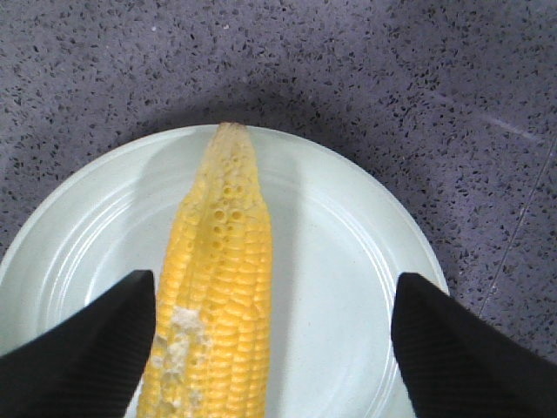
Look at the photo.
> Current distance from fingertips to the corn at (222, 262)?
3.2cm
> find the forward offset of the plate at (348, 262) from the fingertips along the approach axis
6.4cm
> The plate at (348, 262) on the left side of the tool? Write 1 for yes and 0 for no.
0
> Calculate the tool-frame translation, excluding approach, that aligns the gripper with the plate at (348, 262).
right by 3.1cm, down by 2.5cm
